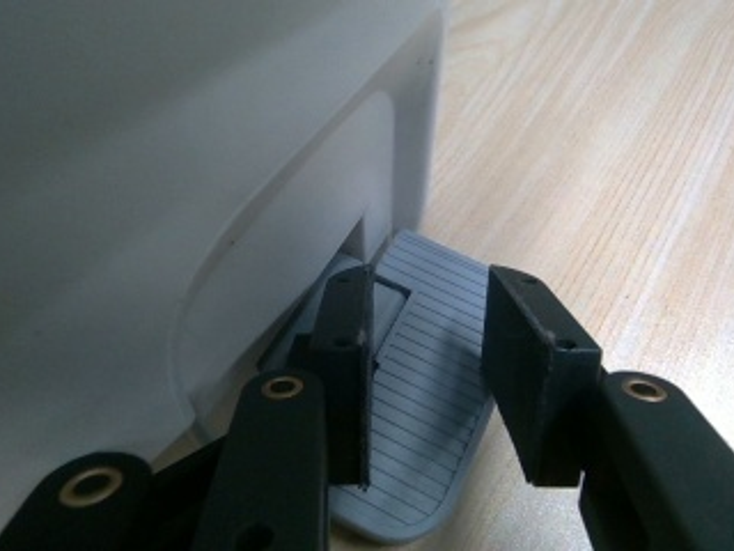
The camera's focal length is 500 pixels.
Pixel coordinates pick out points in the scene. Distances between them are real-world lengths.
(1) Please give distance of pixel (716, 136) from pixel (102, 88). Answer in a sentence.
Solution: My estimate is 192 mm.
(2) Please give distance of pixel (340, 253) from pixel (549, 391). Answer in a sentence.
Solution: My estimate is 53 mm.
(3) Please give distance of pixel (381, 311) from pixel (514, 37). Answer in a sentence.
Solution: My estimate is 167 mm.
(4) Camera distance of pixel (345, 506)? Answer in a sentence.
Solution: That's 84 mm.
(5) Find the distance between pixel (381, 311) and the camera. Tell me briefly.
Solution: Approximately 104 mm.
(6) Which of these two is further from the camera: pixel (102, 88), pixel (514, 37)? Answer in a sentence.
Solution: Pixel (514, 37) sits farther back.
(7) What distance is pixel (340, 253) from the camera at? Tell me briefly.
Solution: 106 mm.
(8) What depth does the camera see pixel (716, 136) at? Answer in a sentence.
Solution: It's about 166 mm away.
